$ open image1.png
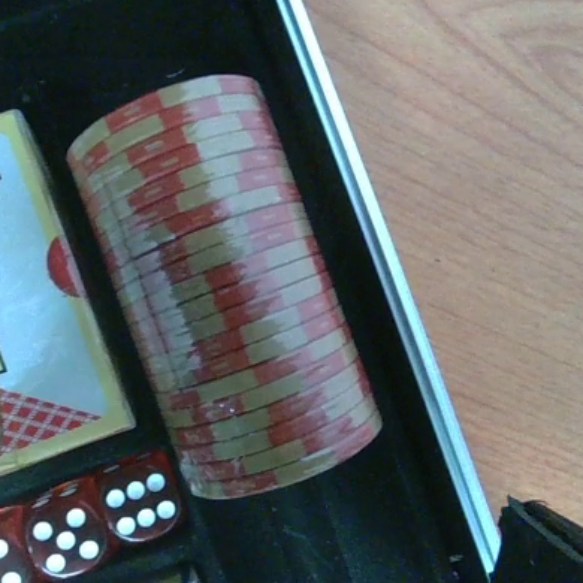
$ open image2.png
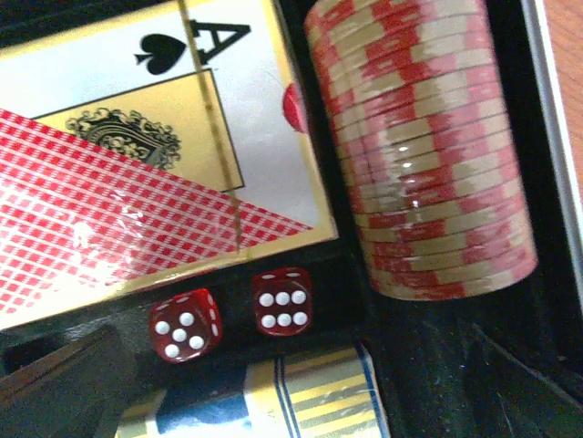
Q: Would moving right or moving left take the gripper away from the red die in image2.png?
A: right
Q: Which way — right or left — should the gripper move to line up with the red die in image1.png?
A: left
